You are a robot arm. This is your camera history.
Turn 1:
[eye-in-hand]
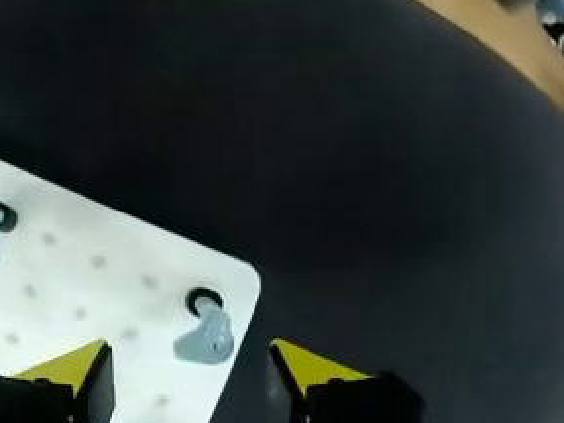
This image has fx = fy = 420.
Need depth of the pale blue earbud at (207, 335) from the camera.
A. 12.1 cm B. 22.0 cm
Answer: A.
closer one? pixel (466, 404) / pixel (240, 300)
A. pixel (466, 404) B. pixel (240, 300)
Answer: B.
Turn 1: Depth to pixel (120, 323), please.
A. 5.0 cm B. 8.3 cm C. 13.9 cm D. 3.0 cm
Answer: C.
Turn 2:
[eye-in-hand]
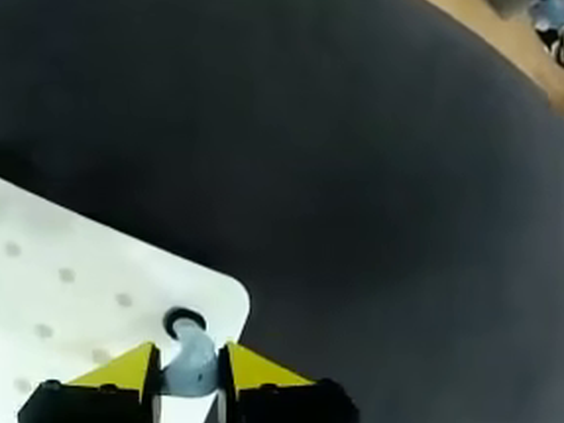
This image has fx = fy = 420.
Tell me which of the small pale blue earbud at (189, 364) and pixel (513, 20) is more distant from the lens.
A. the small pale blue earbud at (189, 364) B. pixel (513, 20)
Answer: B.
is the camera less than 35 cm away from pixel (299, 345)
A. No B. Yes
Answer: B.
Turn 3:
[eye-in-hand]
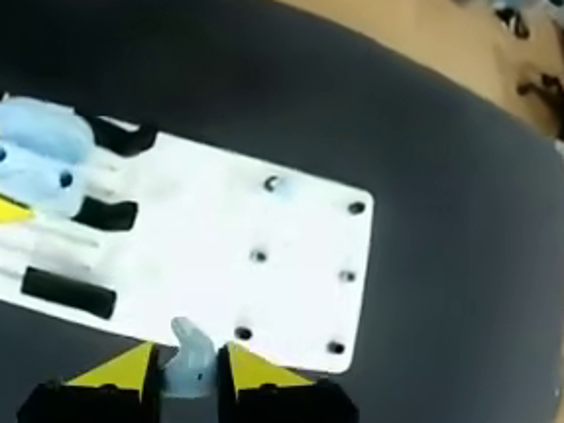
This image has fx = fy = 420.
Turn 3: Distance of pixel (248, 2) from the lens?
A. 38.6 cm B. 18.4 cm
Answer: A.
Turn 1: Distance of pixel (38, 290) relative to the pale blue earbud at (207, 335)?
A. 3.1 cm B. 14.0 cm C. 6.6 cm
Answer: C.
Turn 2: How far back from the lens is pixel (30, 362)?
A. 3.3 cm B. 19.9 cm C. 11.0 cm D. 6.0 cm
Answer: C.
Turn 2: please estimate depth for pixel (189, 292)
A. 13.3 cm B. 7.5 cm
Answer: A.
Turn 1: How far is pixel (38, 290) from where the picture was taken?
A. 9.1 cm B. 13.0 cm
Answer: B.
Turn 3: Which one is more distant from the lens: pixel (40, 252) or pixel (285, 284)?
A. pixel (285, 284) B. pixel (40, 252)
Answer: A.
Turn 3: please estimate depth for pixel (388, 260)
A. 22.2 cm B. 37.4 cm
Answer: B.
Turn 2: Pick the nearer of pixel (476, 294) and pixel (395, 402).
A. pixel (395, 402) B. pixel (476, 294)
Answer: A.
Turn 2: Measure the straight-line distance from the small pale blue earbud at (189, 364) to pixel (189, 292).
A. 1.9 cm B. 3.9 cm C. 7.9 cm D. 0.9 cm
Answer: B.
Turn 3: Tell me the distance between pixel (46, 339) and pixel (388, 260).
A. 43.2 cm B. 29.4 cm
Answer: B.
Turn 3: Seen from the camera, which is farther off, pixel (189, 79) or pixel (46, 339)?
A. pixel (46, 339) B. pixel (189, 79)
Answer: B.
